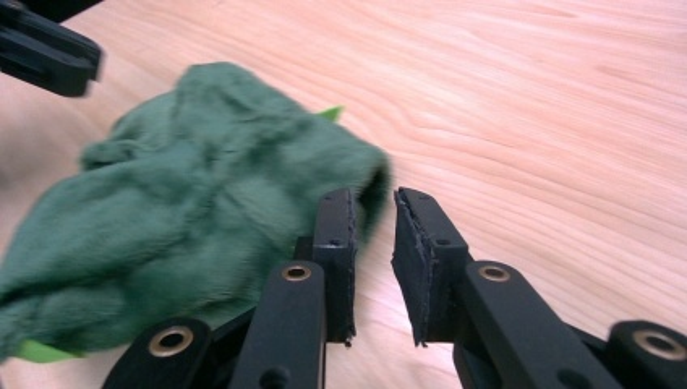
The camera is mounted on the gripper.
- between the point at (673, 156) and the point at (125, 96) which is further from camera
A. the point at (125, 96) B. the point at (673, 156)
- A.
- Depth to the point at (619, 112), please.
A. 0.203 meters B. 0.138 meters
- A.
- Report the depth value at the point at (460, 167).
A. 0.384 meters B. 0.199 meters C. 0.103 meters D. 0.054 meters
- B.
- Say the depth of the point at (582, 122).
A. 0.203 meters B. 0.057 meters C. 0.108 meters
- A.
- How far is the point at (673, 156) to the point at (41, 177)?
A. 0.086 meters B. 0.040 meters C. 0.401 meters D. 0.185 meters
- C.
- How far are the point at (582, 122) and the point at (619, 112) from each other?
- 0.022 meters
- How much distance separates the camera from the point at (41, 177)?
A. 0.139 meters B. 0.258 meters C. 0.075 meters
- B.
